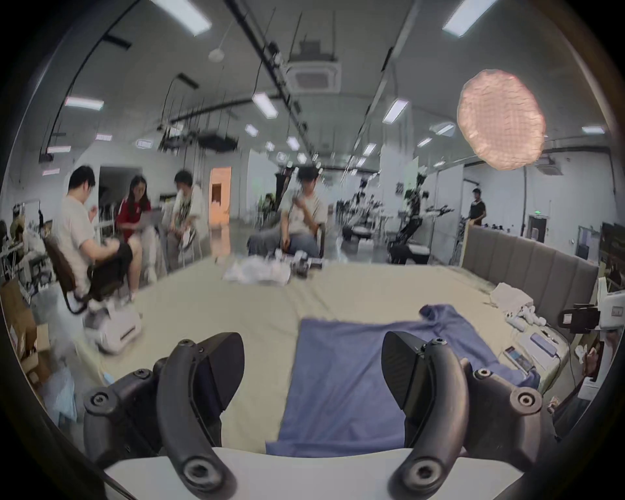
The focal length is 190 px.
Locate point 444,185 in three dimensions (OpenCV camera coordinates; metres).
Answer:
(2.506, -1.243, 2.786)

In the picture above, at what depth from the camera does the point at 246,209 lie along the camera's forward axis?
714.4 cm

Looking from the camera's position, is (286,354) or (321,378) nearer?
(321,378)

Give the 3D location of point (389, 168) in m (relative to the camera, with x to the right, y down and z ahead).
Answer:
(2.685, -2.851, 5.689)

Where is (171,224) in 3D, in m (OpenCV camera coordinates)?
(-1.570, -0.292, 1.649)

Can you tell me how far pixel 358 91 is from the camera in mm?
4687

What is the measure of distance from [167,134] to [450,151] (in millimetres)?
12011

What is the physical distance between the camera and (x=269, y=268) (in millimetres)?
926

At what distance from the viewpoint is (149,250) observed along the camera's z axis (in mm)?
1344

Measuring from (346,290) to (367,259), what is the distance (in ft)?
7.960

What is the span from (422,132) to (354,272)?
8.130 meters

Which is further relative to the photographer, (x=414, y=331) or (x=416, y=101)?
(x=416, y=101)

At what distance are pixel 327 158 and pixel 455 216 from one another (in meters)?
6.644

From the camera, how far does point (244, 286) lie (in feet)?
2.640

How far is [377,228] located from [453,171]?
2.403 metres

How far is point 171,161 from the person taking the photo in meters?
5.558

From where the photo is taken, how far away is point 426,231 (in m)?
3.637

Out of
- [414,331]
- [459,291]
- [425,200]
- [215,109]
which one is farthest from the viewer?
[215,109]

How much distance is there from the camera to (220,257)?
1.201 meters

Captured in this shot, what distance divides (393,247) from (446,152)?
738.2 cm

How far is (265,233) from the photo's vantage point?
1447 millimetres

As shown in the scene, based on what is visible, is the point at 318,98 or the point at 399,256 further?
the point at 318,98

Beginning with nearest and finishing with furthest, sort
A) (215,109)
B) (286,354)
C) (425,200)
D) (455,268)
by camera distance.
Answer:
(286,354) < (455,268) < (425,200) < (215,109)
